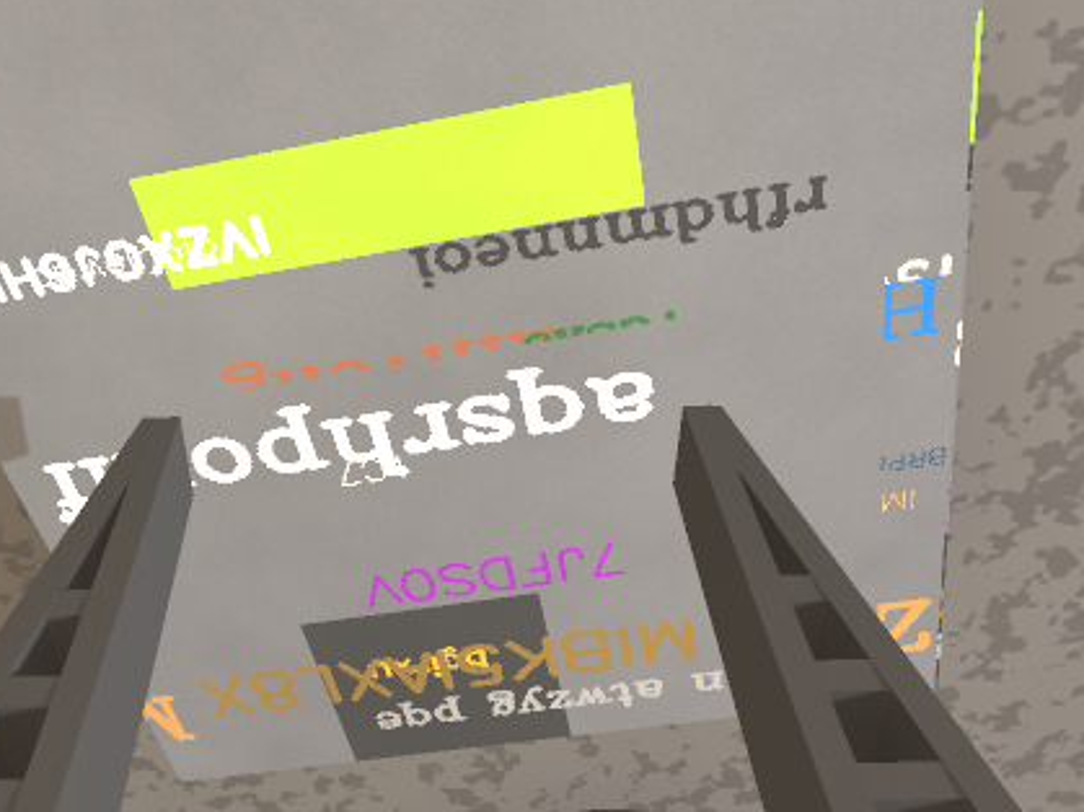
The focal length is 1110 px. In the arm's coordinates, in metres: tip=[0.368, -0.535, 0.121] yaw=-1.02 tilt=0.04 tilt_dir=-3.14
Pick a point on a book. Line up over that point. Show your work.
Book: at (415, 218)
Going straight down, the gripper lands at: (434, 247)
Offset right in the picture ≈ -0.002 m
Offset up in the picture ≈ 0.005 m
Picture right, in the arm's axes = (cos(yaw), sin(yaw)) = (cos(-1.02), sin(-1.02)) = (0.523, -0.852)
Picture up, in the arm's axes = (-sin(yaw), cos(yaw)) = (0.852, 0.523)
Move = offset right × picture right + offset up × picture up = -0.002 × (0.523, -0.852) + 0.005 × (0.852, 0.523) = (0.003, 0.004) m
Target = tip + move = (0.368, -0.535) + (0.003, 0.004) = (0.371, -0.531) m
Distance to move = √(0.003² + 0.004²) = 0.005 m
Lined up before the move (within 0.02 m)? 0.005 < 0.02, so yes
